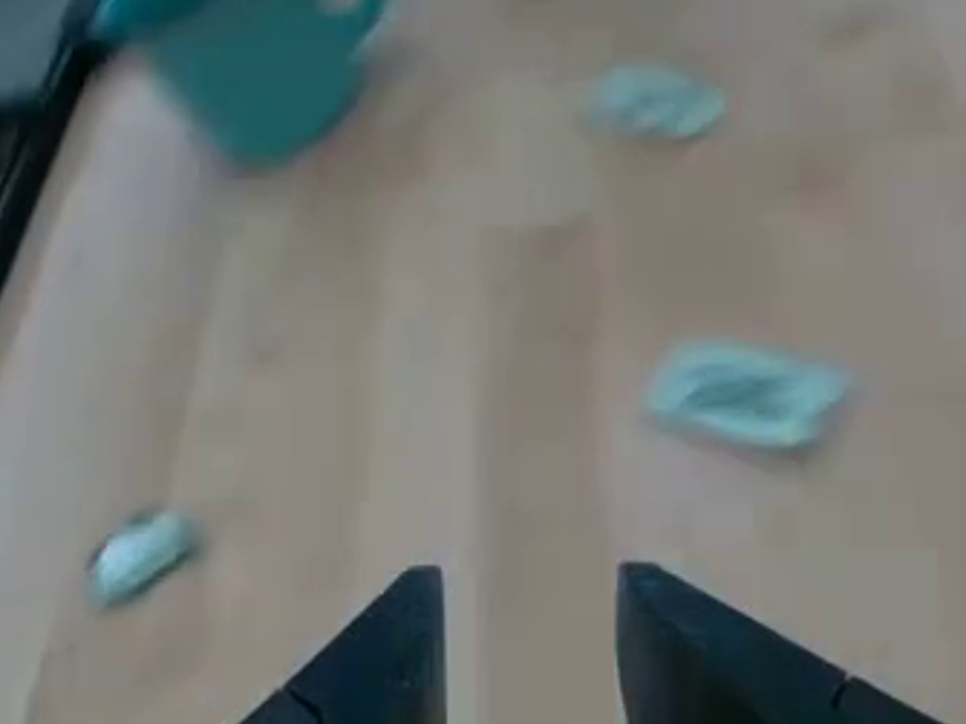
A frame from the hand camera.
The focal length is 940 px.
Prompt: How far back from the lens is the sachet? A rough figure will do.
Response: 311 mm

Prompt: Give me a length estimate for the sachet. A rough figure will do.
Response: 59 mm

